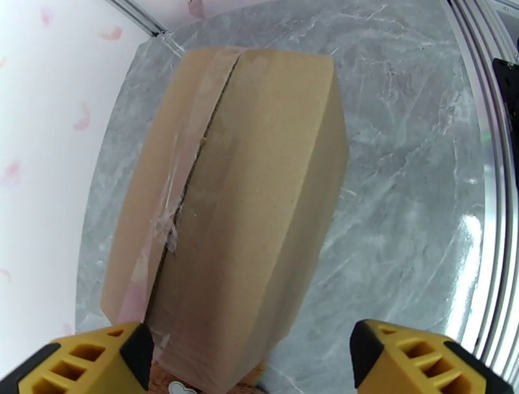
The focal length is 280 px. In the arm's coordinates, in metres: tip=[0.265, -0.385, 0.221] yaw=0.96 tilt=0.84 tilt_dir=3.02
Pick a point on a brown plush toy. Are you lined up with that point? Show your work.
Brown plush toy: pixel (163, 382)
Spot straight below the gripper: (344, 289)
Offset right in the picture ~ -0.183 m
Offset up in the picture ~ -0.118 m
Picture right, in the arm's axes = (cos(yaw), sin(yaw)) = (cos(0.96), sin(0.96)) = (0.574, 0.819)
Picture up, in the arm's axes = (-sin(yaw), cos(yaw)) = (-0.819, 0.574)
Move = offset right * picture right + offset up * picture up = -0.183 * (0.574, 0.819) + (-0.118) * (-0.819, 0.574) = (-0.008, -0.218) m
New position = tip + move = (0.265, -0.385) + (-0.008, -0.218) = (0.257, -0.603) m
Length of the move = sqrt((-0.008)**2 + (-0.218)**2) = 0.218 m
Lined up (within 0.02 m)? 0.218 >= 0.02, so no
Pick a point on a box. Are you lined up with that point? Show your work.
Box: pixel (274, 130)
Spot straight below the gripper: (344, 289)
Offset right in the picture ~ -0.008 m
Offset up in the picture ~ 0.098 m
Picture right, in the arm's axes = (cos(yaw), sin(yaw)) = (cos(0.96), sin(0.96)) = (0.574, 0.819)
Picture up, in the arm's axes = (-sin(yaw), cos(yaw)) = (-0.819, 0.574)
Move = offset right * picture right + offset up * picture up = -0.008 * (0.574, 0.819) + 0.098 * (-0.819, 0.574) = (-0.085, 0.050) m
New position = tip + move = (0.265, -0.385) + (-0.085, 0.050) = (0.180, -0.335) m
Length of the move = sqrt((-0.085)**2 + 0.050**2) = 0.099 m
Lined up (within 0.02 m)? 0.099 >= 0.02, so no
